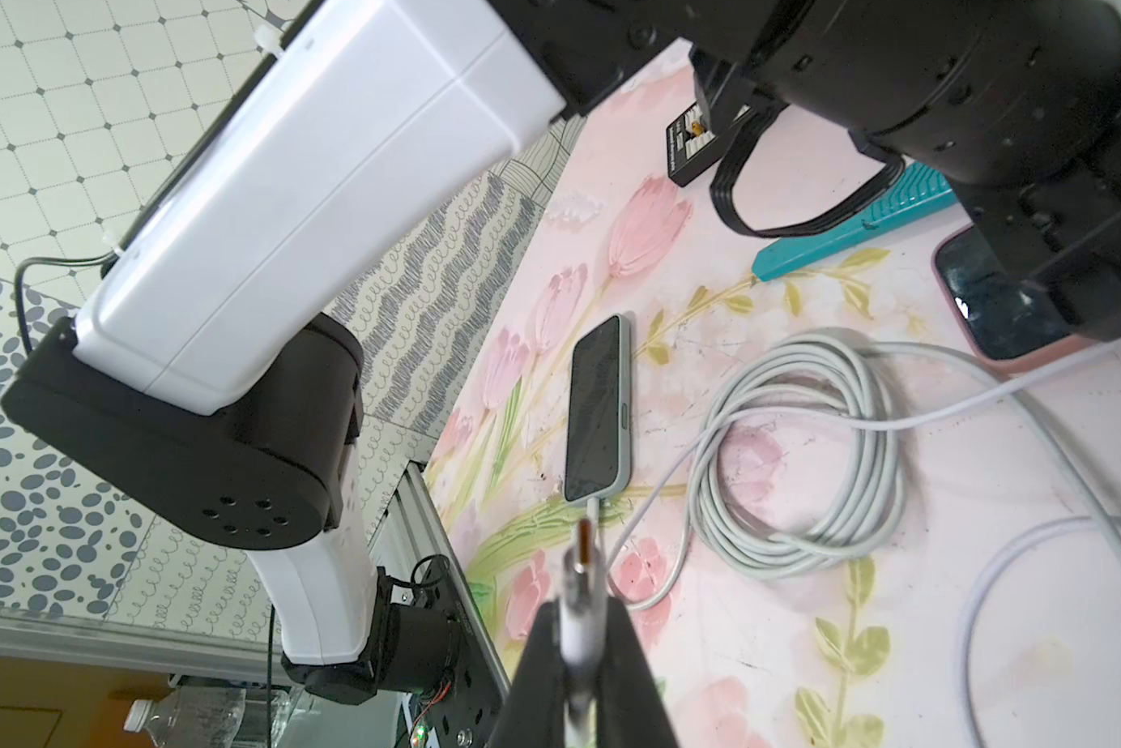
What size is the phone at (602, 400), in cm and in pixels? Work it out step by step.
True size: about 14.8 cm
Edges: (595, 497), (608, 318)
Size in the image = sqrt((608 - 595)^2 + (497 - 318)^2) = 179 px
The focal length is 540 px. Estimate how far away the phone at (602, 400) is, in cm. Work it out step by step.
Distance from the camera = focal length * true size / size in the image = 540 * 14.8 / 179 = 44.6 cm
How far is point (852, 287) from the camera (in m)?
0.33
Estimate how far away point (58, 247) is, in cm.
56.6
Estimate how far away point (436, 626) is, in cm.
49.0
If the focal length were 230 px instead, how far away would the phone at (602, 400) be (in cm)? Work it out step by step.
Distance from the camera = focal length * true size / size in the image = 230 * 14.8 / 179 = 19.0 cm
